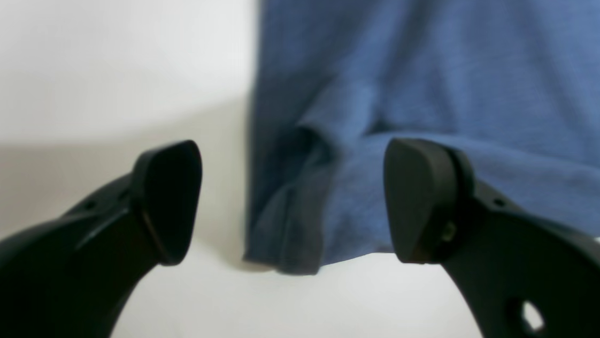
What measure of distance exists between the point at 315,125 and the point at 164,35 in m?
0.097

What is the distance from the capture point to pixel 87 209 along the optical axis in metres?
0.071

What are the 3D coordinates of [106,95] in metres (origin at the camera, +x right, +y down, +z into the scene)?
(-0.101, -0.038, 0.152)

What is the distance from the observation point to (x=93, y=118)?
0.151 metres

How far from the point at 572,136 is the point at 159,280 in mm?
344

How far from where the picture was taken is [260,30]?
0.174 metres

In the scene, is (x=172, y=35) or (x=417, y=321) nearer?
(x=172, y=35)

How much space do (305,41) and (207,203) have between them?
0.384 feet

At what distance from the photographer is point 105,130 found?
0.505ft

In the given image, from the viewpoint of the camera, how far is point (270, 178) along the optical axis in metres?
0.187

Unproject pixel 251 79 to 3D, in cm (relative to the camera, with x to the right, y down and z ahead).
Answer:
(-2.9, -5.4, 17.7)

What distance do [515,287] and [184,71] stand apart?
17.1cm

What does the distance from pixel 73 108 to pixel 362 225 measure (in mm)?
183

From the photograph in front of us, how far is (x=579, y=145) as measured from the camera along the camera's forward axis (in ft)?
0.826

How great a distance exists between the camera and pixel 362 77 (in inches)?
7.69

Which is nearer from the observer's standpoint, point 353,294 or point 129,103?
point 129,103

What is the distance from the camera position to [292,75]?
0.183 metres

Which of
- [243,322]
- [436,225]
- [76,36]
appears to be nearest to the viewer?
[436,225]

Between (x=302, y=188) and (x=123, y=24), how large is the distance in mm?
132

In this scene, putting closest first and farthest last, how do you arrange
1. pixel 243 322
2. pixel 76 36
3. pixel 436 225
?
pixel 436 225 → pixel 76 36 → pixel 243 322

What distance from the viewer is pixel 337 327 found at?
22.3cm

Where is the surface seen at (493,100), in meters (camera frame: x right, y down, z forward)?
(0.154, -0.054, 0.231)

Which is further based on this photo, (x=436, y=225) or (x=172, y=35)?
(x=172, y=35)
